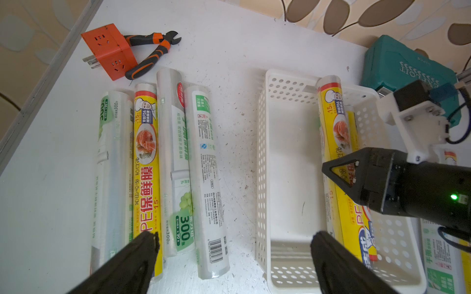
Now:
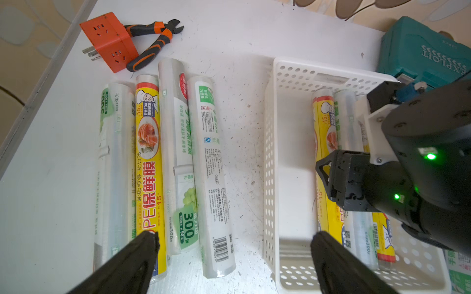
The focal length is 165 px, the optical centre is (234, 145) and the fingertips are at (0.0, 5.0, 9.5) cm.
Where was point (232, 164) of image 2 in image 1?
[226, 169]
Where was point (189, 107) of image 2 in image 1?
[186, 114]
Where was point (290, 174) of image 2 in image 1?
[281, 179]
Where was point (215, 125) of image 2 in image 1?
[211, 132]
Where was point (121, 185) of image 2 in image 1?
[119, 190]
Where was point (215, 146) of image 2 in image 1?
[211, 152]
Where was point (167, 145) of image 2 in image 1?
[164, 151]
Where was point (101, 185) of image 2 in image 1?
[100, 189]
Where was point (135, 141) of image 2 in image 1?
[134, 147]
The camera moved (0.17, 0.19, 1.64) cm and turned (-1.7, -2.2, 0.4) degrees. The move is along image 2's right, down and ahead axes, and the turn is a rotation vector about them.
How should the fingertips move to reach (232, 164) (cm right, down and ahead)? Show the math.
In image 1: (226, 169)
Lens distortion: small
With the camera's turn undone = (226, 169) rotated by (1.7, 2.2, -0.4) degrees = (233, 164)
Parallax in x = 233 - 232 = 1 px, too small to triangulate
Depth by eye ≈ 31.3 cm
Right of the camera ≈ -0.4 cm
Down from the camera ≈ 3.3 cm
From the fingertips = (right, down, depth) - fingertips = (-0.4, 3.3, 31.3) - (0.0, 5.0, 9.5) = (-0.4, -1.7, 21.8) cm
Between the fingers? no
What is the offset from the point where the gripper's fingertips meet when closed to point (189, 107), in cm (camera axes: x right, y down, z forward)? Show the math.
In image 1: (186, 114)
Lens distortion: small
With the camera's turn undone = (186, 114) rotated by (1.7, 2.2, -0.4) degrees = (192, 110)
Parallax in x = 192 - 189 = 3 px, too small to triangulate
Depth by eye ≈ 29.3 cm
Right of the camera ≈ -8.1 cm
Down from the camera ≈ -6.5 cm
From the fingertips = (right, down, depth) - fingertips = (-8.1, -6.5, 29.3) - (0.0, 5.0, 9.5) = (-8.1, -11.5, 19.8) cm
Between the fingers? no
